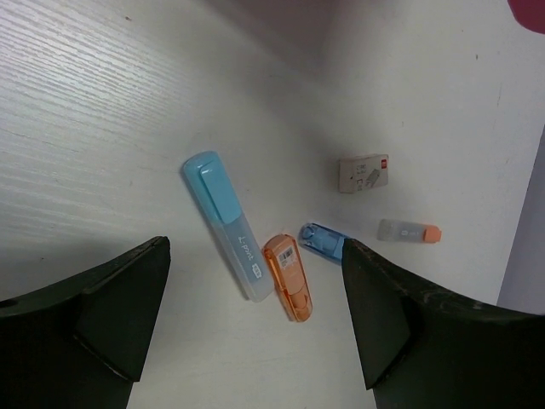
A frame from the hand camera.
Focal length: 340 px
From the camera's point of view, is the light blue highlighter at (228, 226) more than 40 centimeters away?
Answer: nope
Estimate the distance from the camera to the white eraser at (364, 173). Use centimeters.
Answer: around 29.6 centimeters
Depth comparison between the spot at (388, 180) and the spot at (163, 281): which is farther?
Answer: the spot at (388, 180)
